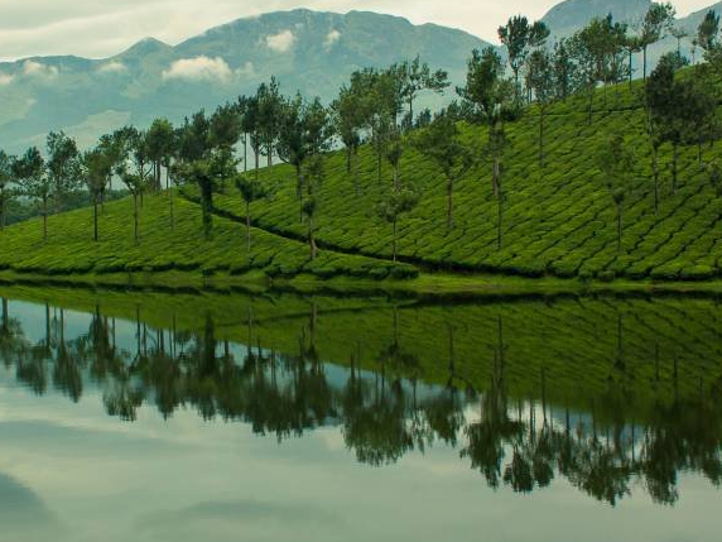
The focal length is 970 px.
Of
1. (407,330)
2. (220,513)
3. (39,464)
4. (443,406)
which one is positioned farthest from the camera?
(407,330)

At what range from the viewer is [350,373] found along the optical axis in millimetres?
49448

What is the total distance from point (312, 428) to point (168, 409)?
7741mm

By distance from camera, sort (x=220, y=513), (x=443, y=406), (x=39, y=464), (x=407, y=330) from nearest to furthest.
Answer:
(x=220, y=513)
(x=39, y=464)
(x=443, y=406)
(x=407, y=330)

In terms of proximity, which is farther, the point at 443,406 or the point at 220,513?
the point at 443,406

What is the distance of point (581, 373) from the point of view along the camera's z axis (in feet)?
152

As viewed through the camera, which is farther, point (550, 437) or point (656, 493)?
point (550, 437)

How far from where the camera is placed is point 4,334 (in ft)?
233

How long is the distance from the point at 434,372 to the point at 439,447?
13.9 metres

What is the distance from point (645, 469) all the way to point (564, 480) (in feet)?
8.82

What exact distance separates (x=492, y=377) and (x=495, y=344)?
10.4m

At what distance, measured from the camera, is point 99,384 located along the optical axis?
4924 centimetres

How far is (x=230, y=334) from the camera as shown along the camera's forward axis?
65326mm

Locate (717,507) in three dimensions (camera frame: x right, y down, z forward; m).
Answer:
(10.09, 6.68, 27.35)

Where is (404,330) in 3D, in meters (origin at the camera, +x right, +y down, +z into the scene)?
(2.92, 3.96, 64.89)

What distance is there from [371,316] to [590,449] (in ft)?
134

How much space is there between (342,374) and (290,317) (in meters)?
25.2

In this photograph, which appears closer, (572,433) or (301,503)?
(301,503)

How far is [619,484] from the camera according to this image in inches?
1176

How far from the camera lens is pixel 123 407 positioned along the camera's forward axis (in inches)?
1716

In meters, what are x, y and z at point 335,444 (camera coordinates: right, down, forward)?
(-0.94, 6.39, 36.18)

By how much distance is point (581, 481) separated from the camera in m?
30.5

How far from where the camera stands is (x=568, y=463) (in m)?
32.5
